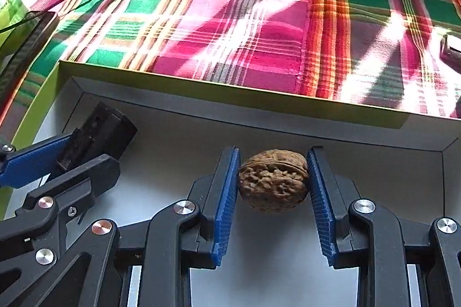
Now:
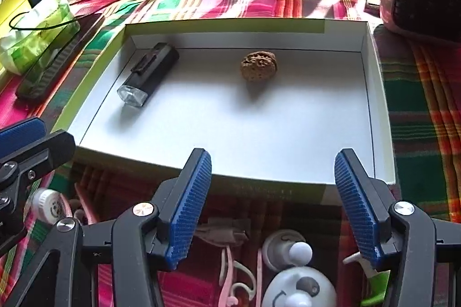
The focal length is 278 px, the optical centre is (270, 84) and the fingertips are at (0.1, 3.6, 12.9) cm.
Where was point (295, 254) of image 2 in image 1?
out of view
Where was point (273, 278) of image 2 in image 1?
out of view
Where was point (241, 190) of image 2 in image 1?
out of view
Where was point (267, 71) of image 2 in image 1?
[292, 202]
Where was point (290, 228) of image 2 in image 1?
out of view
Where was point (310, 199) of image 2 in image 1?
out of view
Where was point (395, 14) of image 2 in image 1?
out of view
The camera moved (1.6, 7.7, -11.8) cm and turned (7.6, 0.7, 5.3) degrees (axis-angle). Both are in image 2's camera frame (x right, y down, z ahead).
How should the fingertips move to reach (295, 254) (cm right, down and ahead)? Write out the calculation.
Match in image 1: out of view, so can't triangulate
Depth by eye: about 11.5 cm
Right of the camera: about 1.2 cm
Down from the camera: about 8.1 cm
From the fingertips = (right, down, depth) - fingertips = (1.2, 8.1, 11.5) - (0.1, 3.6, 12.9) = (1.1, 4.5, -1.4) cm
If I closed now, would that point be between the fingertips? no
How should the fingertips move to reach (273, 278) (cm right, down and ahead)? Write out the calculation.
Match in image 1: out of view, so can't triangulate
Depth by eye: about 11.8 cm
Right of the camera: about 0.2 cm
Down from the camera: about 10.0 cm
From the fingertips = (right, down, depth) - fingertips = (0.2, 10.0, 11.8) - (0.1, 3.6, 12.9) = (0.1, 6.4, -1.1) cm
If I closed now, would that point be between the fingertips? no
